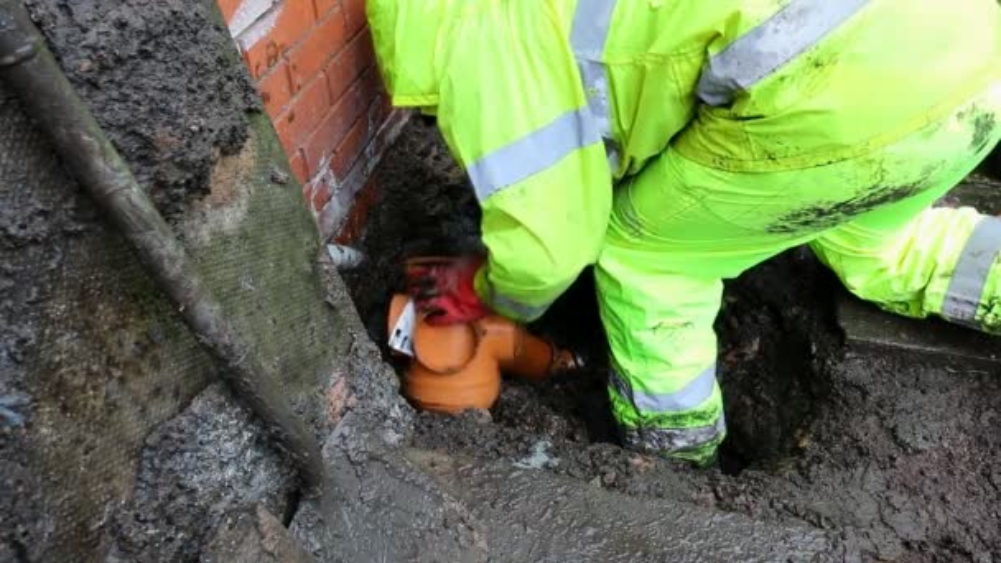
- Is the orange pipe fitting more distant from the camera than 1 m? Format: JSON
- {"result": true}
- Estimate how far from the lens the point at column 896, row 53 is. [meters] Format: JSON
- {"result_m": 1.65}
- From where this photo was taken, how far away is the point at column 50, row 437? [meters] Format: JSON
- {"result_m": 1.41}
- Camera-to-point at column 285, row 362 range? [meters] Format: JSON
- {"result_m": 1.67}
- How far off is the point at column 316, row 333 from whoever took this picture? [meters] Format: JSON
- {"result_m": 1.73}
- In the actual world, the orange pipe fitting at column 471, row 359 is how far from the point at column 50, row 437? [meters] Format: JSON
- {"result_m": 0.84}
